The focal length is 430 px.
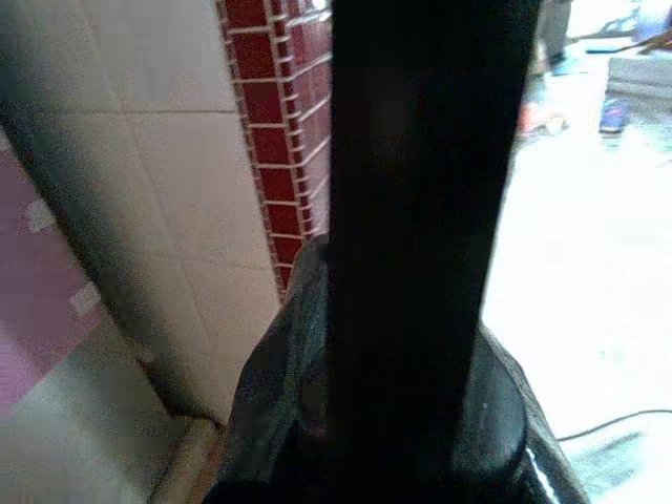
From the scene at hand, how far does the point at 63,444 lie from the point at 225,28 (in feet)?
1.986

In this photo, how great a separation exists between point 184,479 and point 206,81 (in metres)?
0.758

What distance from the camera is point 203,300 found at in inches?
29.10

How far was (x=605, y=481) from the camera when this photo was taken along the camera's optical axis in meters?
0.807

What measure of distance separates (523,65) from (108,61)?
0.608 metres

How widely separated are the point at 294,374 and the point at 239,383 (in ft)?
0.033

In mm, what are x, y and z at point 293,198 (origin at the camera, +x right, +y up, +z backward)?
(-58, 66, -547)

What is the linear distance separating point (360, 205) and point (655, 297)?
141.4cm

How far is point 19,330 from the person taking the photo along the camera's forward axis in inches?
21.25

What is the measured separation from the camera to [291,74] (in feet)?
1.543

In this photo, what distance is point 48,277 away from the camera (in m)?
0.578

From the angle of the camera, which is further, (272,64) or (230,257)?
(230,257)

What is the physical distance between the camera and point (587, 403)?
0.930 meters

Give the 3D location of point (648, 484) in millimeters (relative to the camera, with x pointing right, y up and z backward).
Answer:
(582, -440, -796)

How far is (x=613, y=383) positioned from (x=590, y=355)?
84 mm

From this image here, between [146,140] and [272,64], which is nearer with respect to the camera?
[272,64]

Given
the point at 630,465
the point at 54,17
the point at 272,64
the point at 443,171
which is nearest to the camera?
the point at 443,171

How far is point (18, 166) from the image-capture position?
1.766 ft

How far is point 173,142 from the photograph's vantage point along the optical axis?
56.5cm

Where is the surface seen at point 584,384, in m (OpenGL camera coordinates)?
(0.564, -0.309, -0.968)

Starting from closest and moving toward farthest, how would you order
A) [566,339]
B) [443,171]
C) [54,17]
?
[443,171], [54,17], [566,339]

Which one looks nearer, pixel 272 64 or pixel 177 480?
pixel 272 64

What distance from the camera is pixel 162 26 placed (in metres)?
0.476
